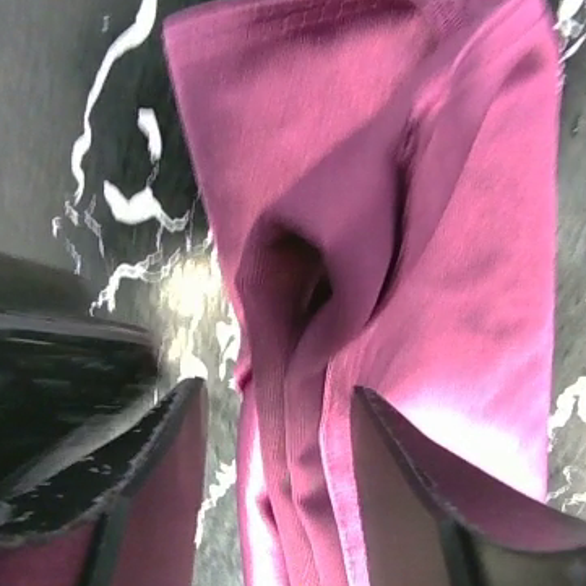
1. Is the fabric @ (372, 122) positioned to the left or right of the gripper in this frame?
Relative to the gripper, the fabric @ (372, 122) is on the right.
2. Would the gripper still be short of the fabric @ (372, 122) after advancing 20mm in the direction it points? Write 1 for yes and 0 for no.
1
